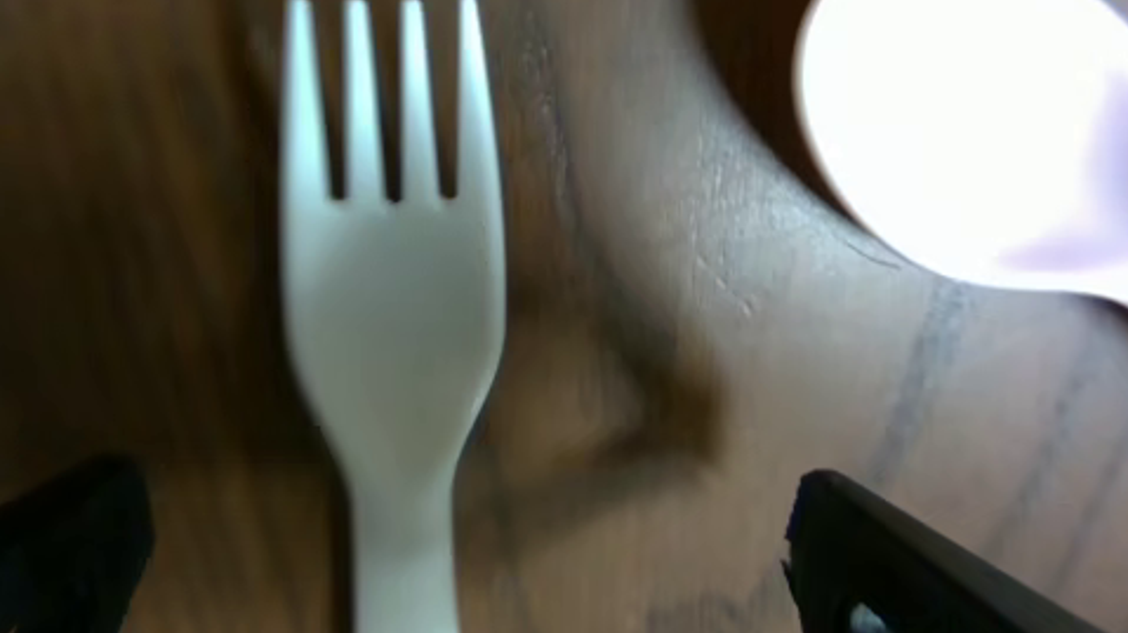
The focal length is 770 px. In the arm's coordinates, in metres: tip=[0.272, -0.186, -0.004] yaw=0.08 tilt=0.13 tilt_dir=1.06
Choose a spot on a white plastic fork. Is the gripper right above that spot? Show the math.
White plastic fork: pixel (394, 278)
Spot straight below the gripper: (459, 493)
Offset right in the picture: about -0.009 m
Offset up in the picture: about 0.031 m
Picture right, in the arm's axes = (cos(yaw), sin(yaw)) = (cos(0.08), sin(0.08)) = (0.997, 0.080)
Picture up, in the arm's axes = (-sin(yaw), cos(yaw)) = (-0.080, 0.997)
Move = offset right * picture right + offset up * picture up = -0.009 * (0.997, 0.080) + 0.031 * (-0.080, 0.997) = (-0.011, 0.030) m
Goal = tip + move = (0.272, -0.186) + (-0.011, 0.030) = (0.261, -0.156) m
Length of the move = sqrt((-0.011)^2 + 0.030^2) = 0.032 m
Lined up (within 0.02 m)? 0.032 >= 0.02, so no
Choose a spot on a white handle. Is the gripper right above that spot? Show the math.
White handle: pixel (401, 532)
Spot straight below the gripper: (459, 493)
Offset right in the picture: about -0.008 m
Offset up in the picture: about -0.006 m
Picture right, in the arm's axes = (cos(yaw), sin(yaw)) = (cos(0.08), sin(0.08)) = (0.997, 0.080)
Picture up, in the arm's axes = (-sin(yaw), cos(yaw)) = (-0.080, 0.997)
Move = offset right * picture right + offset up * picture up = -0.008 * (0.997, 0.080) + (-0.006) * (-0.080, 0.997) = (-0.007, -0.007) m
Goal = tip + move = (0.272, -0.186) + (-0.007, -0.007) = (0.265, -0.193) m
Length of the move = sqrt((-0.007)^2 + (-0.007)^2) = 0.010 m
Lined up (within 0.02 m)? 0.010 < 0.02, so yes
